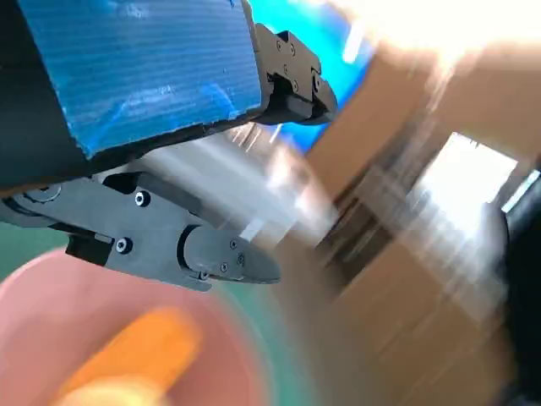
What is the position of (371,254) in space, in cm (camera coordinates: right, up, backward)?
(80.1, -38.4, -260.0)

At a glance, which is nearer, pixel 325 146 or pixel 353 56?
pixel 353 56

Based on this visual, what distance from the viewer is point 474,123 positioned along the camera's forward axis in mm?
2515

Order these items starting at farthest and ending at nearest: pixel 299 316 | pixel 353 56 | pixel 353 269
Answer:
pixel 353 269 → pixel 299 316 → pixel 353 56

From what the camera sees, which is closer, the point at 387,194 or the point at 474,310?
the point at 474,310

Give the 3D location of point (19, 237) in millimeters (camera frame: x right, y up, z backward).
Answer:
(-252, -32, -332)

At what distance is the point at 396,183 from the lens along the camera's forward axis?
2.782 metres

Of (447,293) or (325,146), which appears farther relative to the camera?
(325,146)

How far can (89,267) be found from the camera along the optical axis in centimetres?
24.9

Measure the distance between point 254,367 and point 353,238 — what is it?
267.0 cm

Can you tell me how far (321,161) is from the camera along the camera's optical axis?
125.98 inches

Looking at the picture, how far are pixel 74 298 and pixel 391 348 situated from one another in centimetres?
227.0

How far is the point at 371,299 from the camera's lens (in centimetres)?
237.5

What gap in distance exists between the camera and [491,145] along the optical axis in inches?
92.95

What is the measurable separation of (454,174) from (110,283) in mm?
2670

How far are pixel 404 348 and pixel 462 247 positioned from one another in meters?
0.748

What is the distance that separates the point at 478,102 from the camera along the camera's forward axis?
100.38 inches

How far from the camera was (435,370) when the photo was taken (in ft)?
6.431

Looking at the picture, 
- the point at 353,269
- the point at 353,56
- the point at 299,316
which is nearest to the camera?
the point at 353,56

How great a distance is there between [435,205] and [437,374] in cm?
113.0

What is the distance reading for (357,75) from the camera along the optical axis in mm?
1119

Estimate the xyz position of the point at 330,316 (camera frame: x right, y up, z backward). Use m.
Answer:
(0.393, -0.712, -2.111)

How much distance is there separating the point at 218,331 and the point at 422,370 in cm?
216.0
